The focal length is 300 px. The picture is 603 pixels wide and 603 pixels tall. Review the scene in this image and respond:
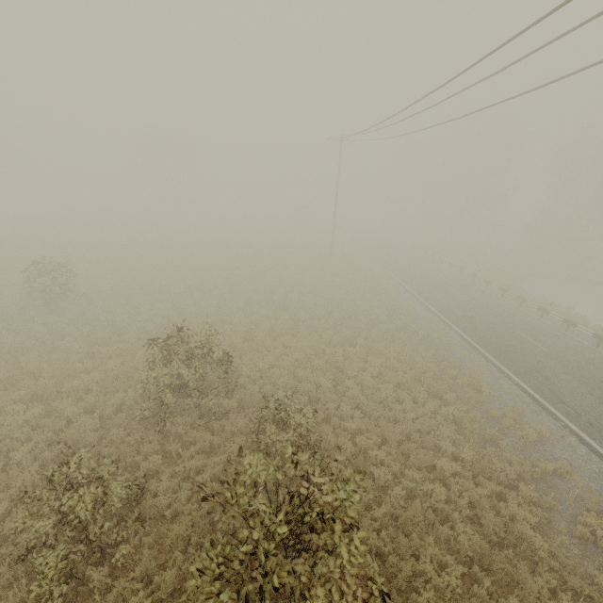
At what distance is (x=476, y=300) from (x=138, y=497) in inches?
948

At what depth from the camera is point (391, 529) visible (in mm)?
7398

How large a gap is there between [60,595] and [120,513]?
181 centimetres

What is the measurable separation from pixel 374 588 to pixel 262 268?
24.6 metres

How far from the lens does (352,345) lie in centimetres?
1623

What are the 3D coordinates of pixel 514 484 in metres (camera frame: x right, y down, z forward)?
(6.33, 5.44, 8.95)

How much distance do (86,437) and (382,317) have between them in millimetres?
15311

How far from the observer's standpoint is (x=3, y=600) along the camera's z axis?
5.88m

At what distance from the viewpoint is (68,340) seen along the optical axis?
14086mm

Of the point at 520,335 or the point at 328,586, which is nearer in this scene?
the point at 328,586

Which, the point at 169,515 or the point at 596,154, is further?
the point at 596,154

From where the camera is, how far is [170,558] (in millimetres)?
6719

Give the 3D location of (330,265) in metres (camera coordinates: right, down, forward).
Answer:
(2.97, -3.75, 31.19)

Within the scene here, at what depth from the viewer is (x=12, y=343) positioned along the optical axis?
13.4m

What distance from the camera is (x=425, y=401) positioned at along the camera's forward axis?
39.9 ft

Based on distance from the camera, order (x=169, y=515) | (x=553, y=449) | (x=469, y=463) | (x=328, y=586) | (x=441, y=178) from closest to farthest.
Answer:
(x=328, y=586), (x=169, y=515), (x=469, y=463), (x=553, y=449), (x=441, y=178)

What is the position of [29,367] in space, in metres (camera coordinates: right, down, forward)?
(-10.90, 2.66, 12.09)

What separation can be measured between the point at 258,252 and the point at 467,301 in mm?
21136

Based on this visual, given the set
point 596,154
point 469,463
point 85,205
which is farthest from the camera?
point 85,205

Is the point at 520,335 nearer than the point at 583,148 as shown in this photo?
Yes

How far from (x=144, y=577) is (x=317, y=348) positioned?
997 cm
